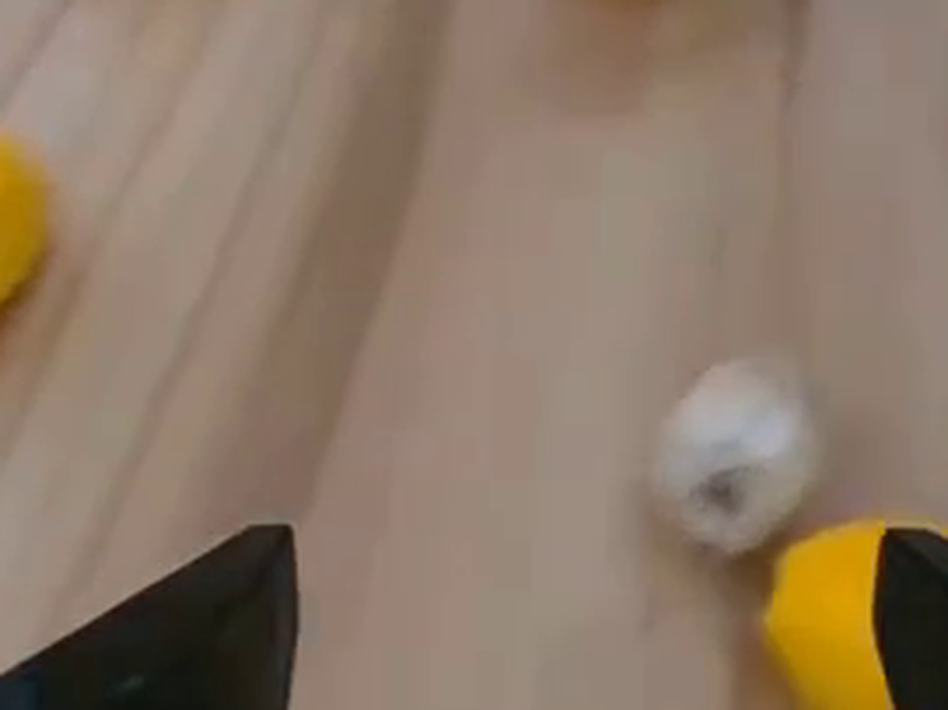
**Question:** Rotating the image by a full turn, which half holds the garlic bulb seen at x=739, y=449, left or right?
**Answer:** right

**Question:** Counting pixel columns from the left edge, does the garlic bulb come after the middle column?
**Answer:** yes

